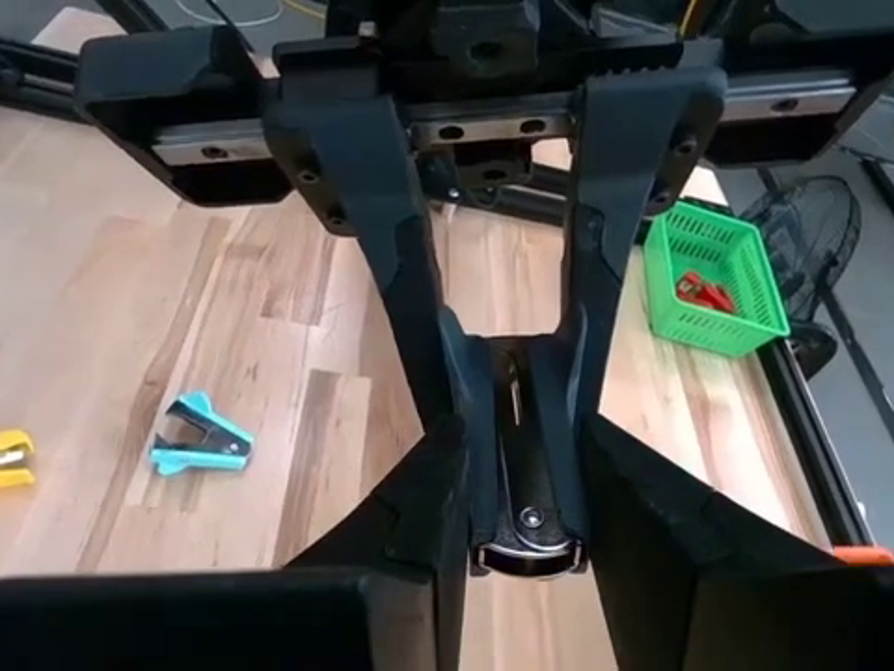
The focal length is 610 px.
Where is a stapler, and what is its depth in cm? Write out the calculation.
Pixel: (220, 453)
Edges: (196, 391), (202, 466)
Span in the image = sqrt((202 - 196)^2 + (466 - 391)^2) = 75 px
Actual span ≈ 4.8 cm
Distance from the camera = focal length * actual span / span in the image = 610 * 4.8 / 75 = 39.0 cm
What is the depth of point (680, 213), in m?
0.610
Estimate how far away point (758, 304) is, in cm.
56.4
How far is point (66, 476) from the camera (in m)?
0.342
